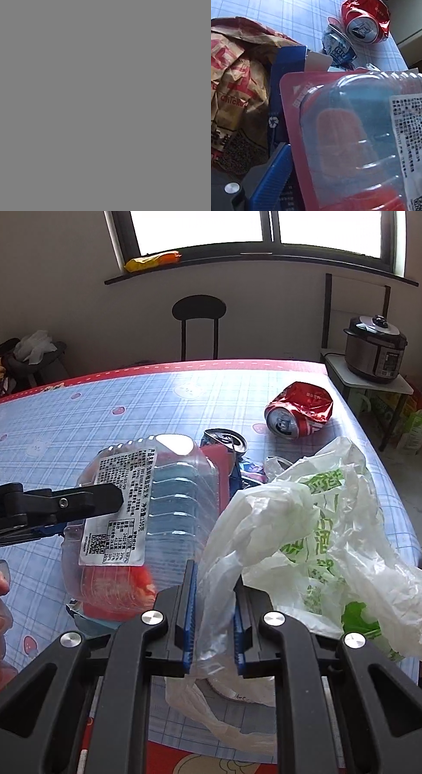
Which sits in front relative to the camera, the crumpled brown paper food bag seen at 222,90 or pixel 400,195?
pixel 400,195

Pixel 281,70: less than 3 inches from camera?
No.

How far is pixel 387,23 from me, looking through this camera? (in inches) Number only.
14

The crumpled brown paper food bag seen at 222,90 from pixel 387,23, distance? (in inches) Number only.
13

What distance separates pixel 419,5 from the camera? (in inches) Number only.
53

how far past pixel 402,112 is pixel 403,52, depth-wise
(in inches) Number only.
58

